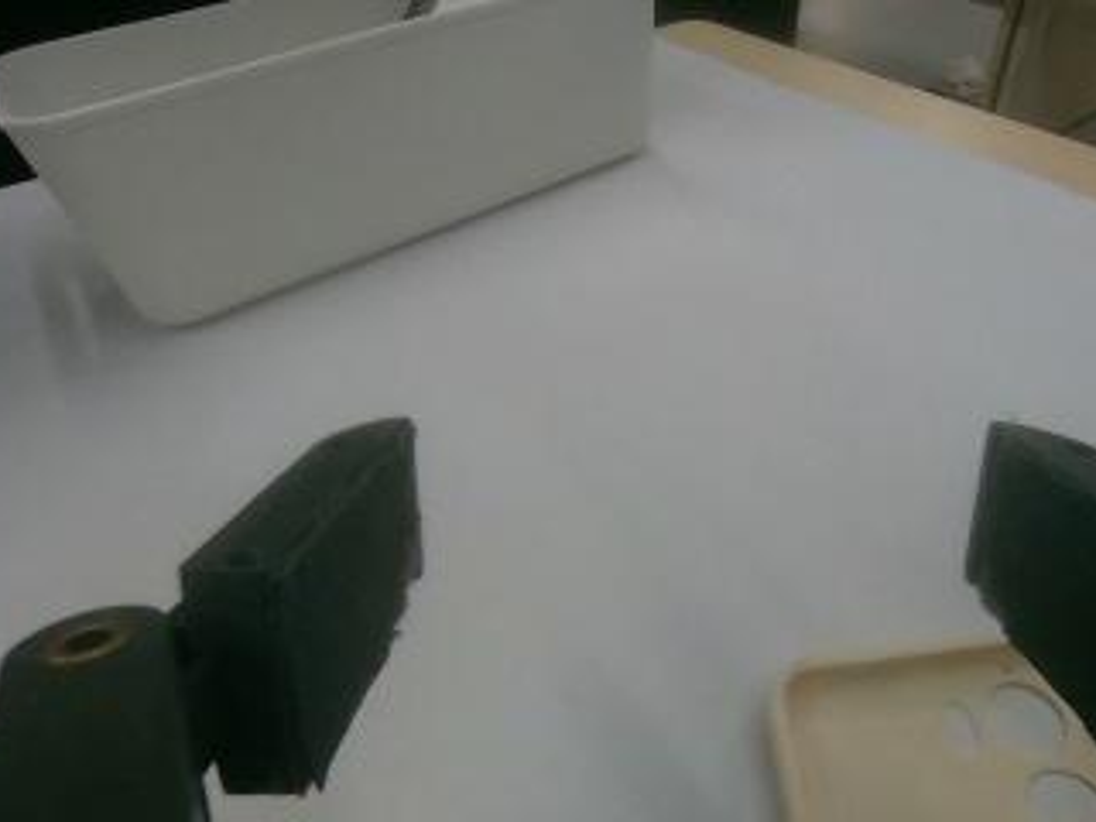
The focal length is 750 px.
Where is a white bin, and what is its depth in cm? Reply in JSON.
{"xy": [255, 138], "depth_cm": 28.2}
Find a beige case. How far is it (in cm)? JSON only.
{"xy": [933, 734], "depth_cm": 17.5}
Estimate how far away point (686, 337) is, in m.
0.291
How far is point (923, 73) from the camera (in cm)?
219.1
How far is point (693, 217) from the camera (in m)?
0.355
